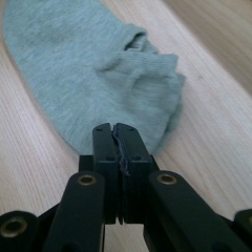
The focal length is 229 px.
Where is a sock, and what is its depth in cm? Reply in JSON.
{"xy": [82, 67], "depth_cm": 15.4}
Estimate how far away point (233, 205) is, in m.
0.13
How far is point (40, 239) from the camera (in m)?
0.05
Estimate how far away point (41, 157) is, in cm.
15.2
